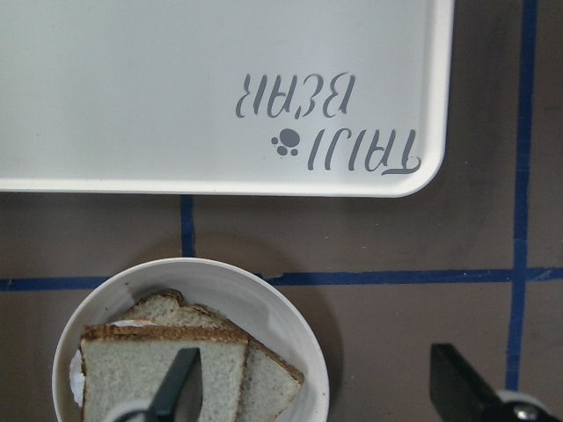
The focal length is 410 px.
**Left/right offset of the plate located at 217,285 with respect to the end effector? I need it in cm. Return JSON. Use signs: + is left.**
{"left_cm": 6.0}

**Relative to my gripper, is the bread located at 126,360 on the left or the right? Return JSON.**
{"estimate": "left"}

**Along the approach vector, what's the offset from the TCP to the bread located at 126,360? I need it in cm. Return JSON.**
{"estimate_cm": 10.7}

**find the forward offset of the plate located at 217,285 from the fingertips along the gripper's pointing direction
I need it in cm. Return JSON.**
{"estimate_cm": 13.6}

